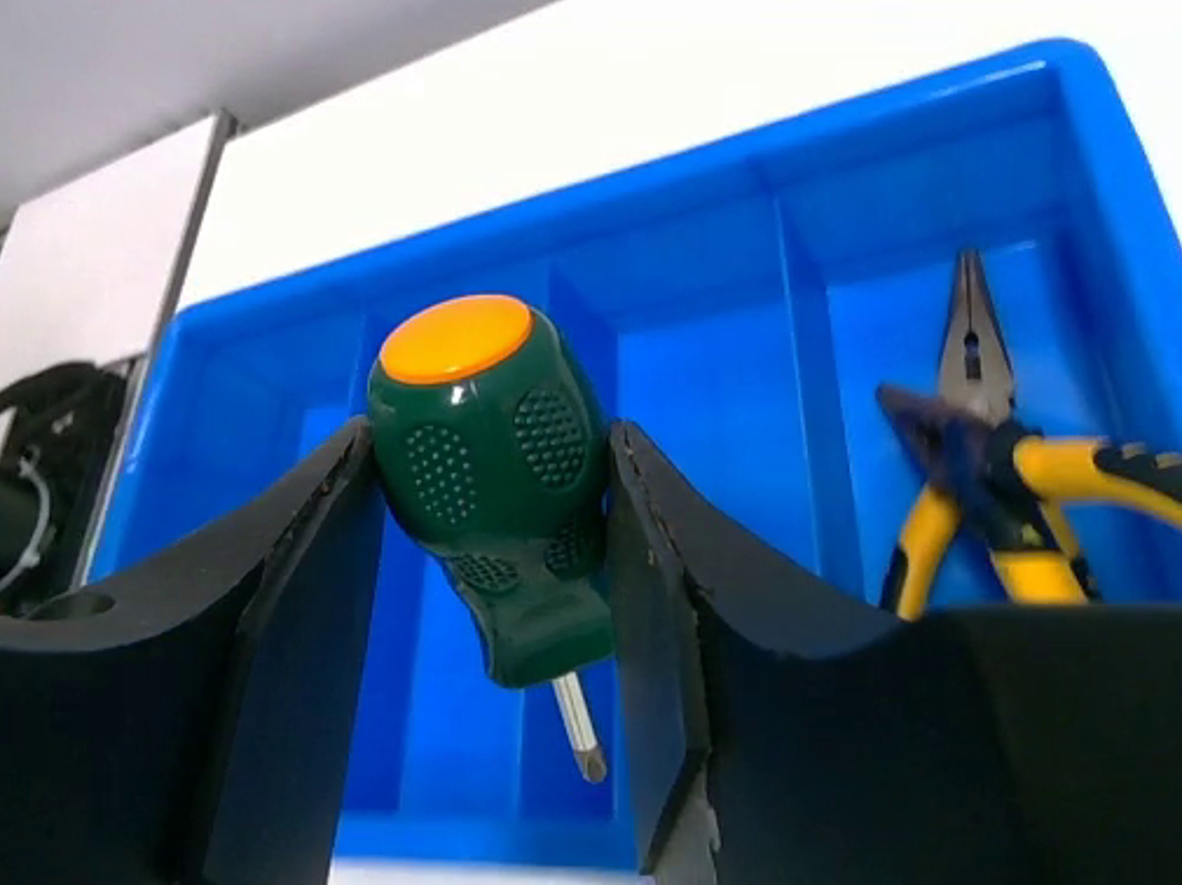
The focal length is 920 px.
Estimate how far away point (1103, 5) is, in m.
0.33
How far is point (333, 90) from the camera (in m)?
0.62
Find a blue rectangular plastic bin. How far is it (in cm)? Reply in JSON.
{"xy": [740, 282], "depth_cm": 33.1}
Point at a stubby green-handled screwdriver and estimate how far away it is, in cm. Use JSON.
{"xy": [485, 422], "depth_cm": 12.1}
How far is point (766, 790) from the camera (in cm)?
5.5
